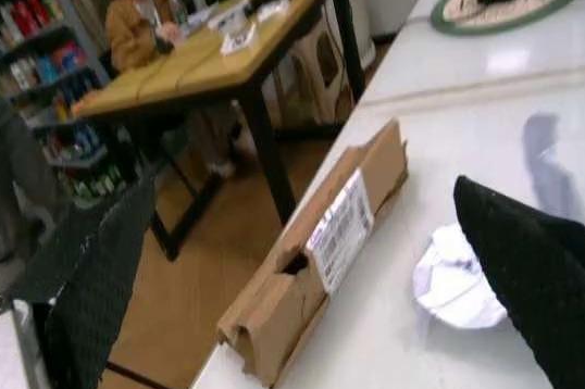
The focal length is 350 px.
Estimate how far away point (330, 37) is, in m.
2.138
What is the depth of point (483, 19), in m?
0.544
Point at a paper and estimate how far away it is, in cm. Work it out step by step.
Location: (452, 281)
Endpoints: (428, 247), (474, 330)
Size in the image = sqrt((474 - 428)^2 + (330 - 247)^2) = 95 px
Real size ≈ 6.9 cm
Distance = focal length * real size / size in the image = 350 * 6.9 / 95 = 25.4 cm
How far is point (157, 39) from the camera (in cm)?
170.4
